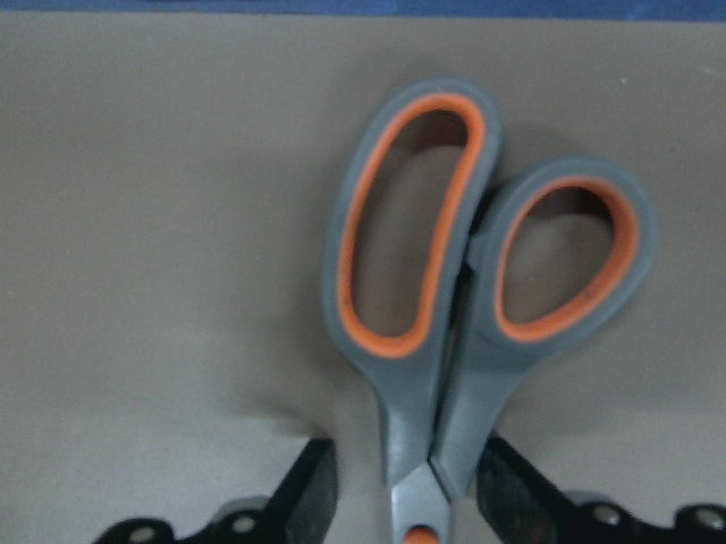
Q1. How far is the spot at (484, 274) from where the picture was taken?
A1. 128 mm

Q2. Could you estimate how far the spot at (449, 92) is from the camera?
A2. 121 mm

Q3. What's the range from the camera to the spot at (338, 18)?
A3. 128 mm

Q4. I'd like the distance from the camera to the spot at (94, 235).
A4. 137 mm

Q5. From where this photo was taken, how far away is the spot at (577, 460)?
A5. 146 mm

Q6. Report the depth value at the spot at (500, 298).
A6. 130 mm

